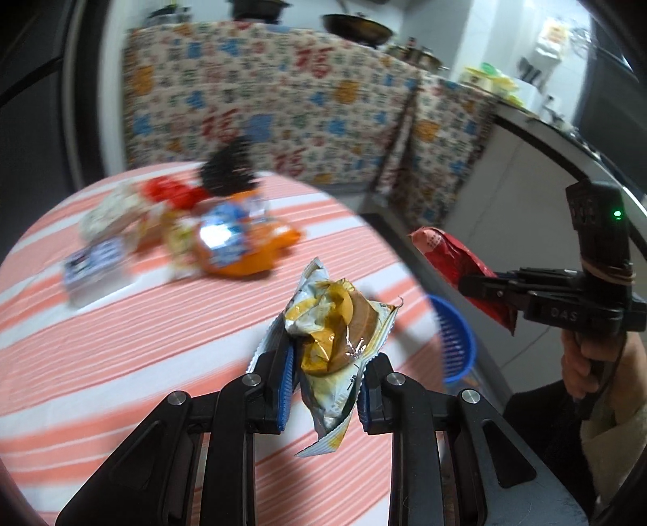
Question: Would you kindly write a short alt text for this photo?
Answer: A black gripper holds a shiny snack packet over a striped table while another handheld gripper holds a red packet nearby.

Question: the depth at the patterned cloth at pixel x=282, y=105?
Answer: 628 mm

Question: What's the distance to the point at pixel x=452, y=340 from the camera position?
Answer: 609 mm

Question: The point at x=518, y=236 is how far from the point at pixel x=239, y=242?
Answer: 763 mm

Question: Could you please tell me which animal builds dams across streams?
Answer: The beaver

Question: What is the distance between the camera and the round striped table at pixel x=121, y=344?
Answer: 170 mm

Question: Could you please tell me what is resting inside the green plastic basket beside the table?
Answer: The basket beside the table is actually blue, and its contents can't be made out.

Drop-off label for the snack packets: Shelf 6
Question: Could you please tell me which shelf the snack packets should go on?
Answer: Shelf 6

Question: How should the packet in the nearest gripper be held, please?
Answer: Gently, so it isn't crushed.

